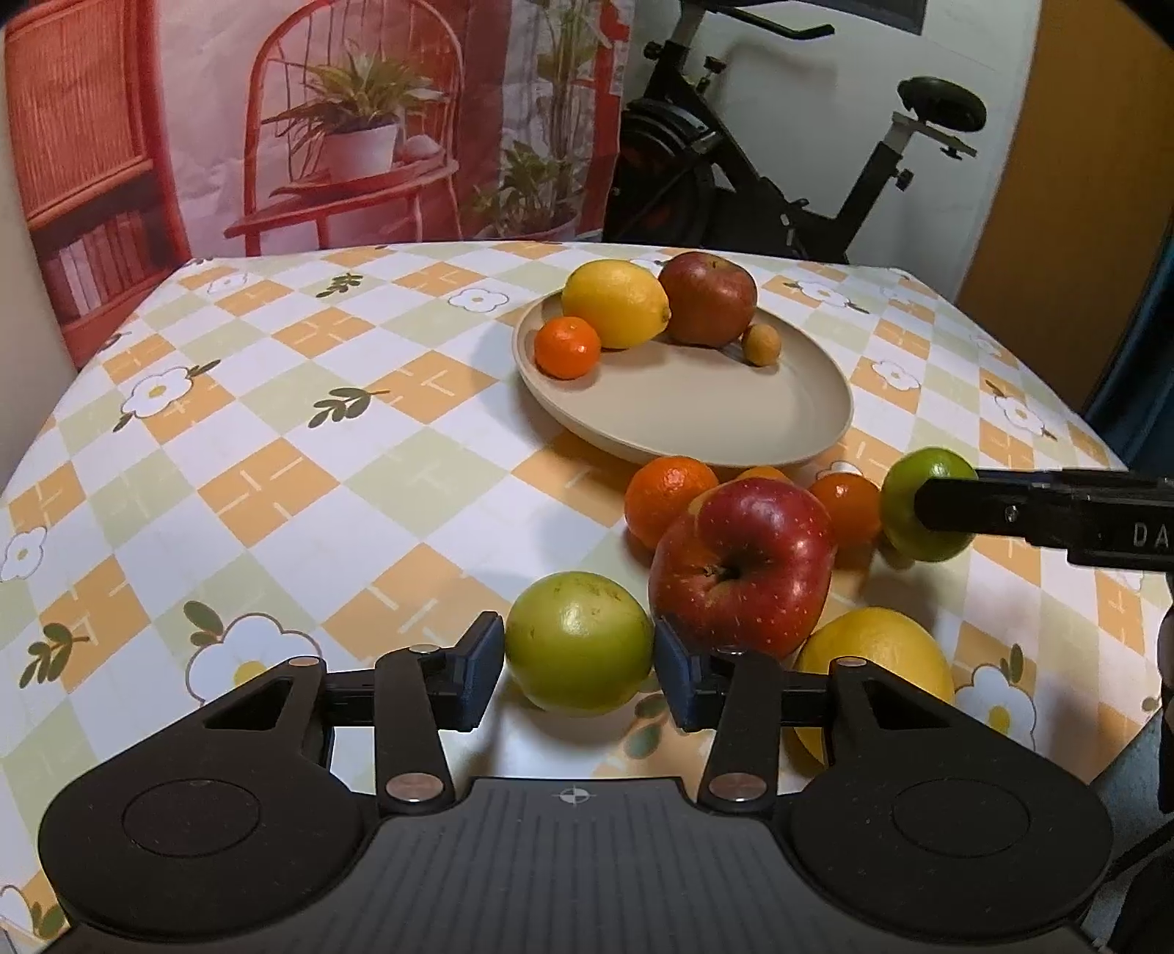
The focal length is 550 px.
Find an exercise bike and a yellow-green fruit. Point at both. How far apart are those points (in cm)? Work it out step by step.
Exercise bike: pixel (666, 197), depth ≈ 125.7 cm
Yellow-green fruit: pixel (577, 630), depth ≈ 14.1 cm
Gap in the image plane ≈ 84.1 cm
Depth gap = 125.7 - 14.1 = 111.6 cm
Straight-line distance = sqrt(gap in the image plane^2 + depth gap^2) = sqrt(84.1^2 + 111.6^2) = 139.7 cm
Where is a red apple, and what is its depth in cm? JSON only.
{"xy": [739, 568], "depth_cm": 16.3}
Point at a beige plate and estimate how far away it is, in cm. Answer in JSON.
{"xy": [654, 398], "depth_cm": 30.0}
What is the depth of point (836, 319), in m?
0.42
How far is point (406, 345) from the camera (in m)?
0.33
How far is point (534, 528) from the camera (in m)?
0.23
